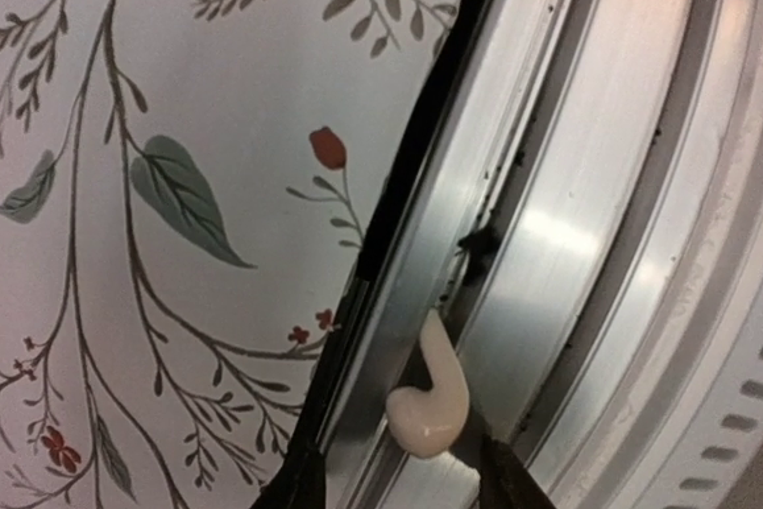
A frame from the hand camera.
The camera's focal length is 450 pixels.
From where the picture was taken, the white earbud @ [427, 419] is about 0.083 m away.
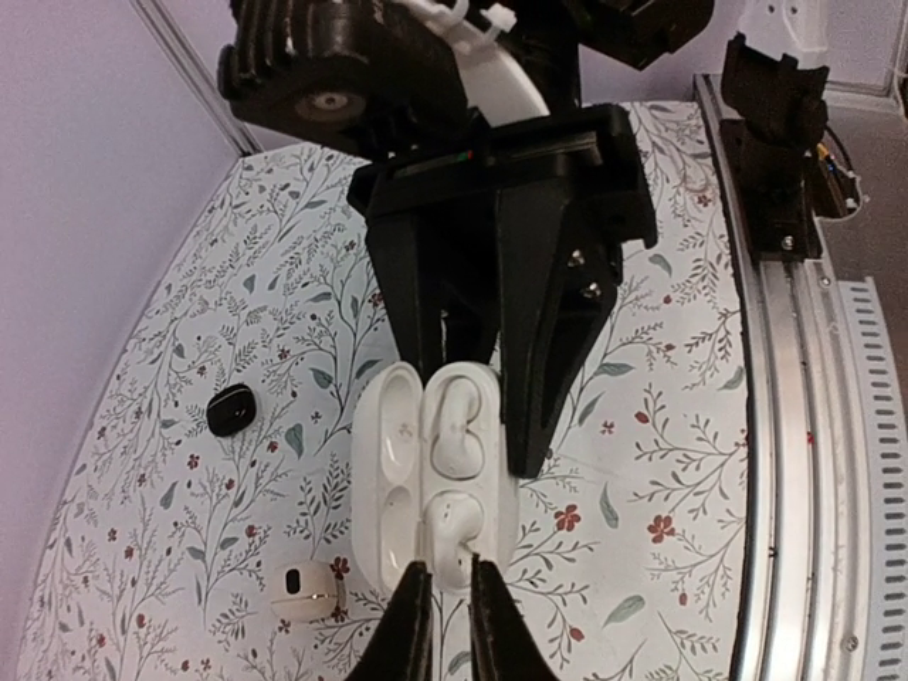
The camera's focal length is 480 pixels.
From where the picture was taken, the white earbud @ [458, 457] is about 0.123 m away.
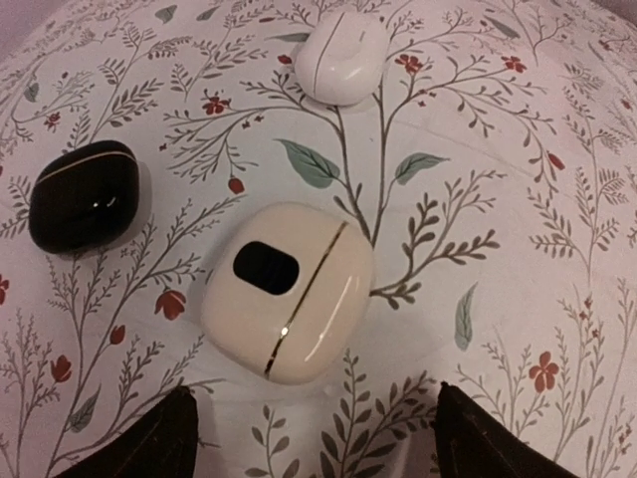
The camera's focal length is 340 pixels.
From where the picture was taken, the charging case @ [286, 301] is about 0.089 m away.
